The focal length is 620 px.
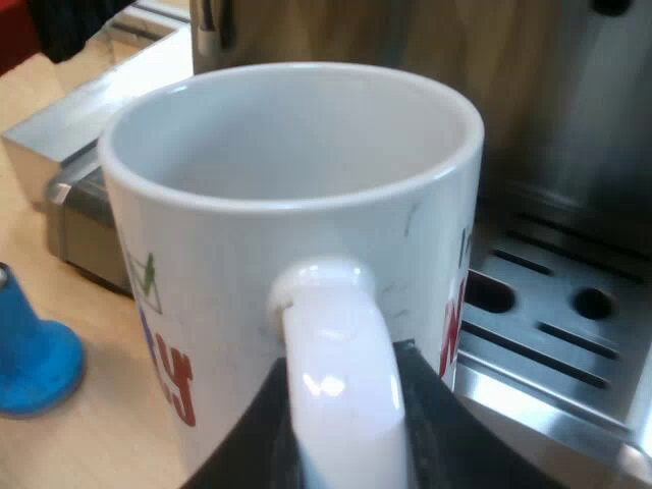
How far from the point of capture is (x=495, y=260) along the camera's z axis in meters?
0.294

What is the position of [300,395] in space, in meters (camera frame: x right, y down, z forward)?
(-0.005, 0.020, 0.087)

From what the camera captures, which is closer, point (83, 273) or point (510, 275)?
point (510, 275)

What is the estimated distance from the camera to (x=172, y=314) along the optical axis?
4.75 inches

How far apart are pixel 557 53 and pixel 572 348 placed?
12.5cm

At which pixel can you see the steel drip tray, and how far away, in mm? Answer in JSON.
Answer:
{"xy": [550, 306], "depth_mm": 275}

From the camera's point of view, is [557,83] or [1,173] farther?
[1,173]

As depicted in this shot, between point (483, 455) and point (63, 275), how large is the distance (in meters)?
0.336

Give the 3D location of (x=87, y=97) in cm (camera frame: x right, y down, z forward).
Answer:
(-15.8, -10.1, 39.9)

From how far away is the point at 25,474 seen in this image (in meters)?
0.277

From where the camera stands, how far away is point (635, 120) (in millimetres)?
271

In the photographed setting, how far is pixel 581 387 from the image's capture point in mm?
245

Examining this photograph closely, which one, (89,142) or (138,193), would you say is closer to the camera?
(138,193)

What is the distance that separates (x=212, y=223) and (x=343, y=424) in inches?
1.57

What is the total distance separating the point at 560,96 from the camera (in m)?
0.281

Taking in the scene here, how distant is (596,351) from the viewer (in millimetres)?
258

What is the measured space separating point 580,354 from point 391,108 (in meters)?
0.151

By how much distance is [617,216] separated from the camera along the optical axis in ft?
0.997
